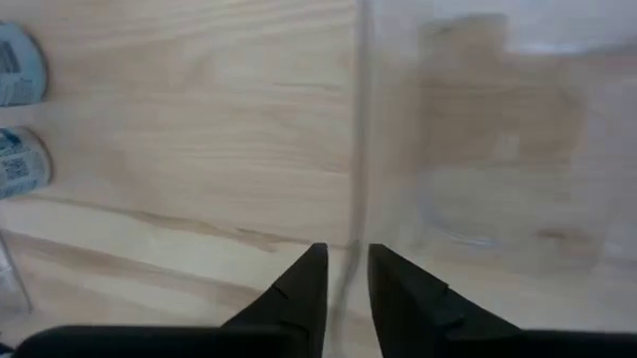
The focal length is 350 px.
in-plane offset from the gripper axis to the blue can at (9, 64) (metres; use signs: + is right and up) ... (-0.208, 0.057)
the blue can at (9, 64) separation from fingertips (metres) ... 0.258
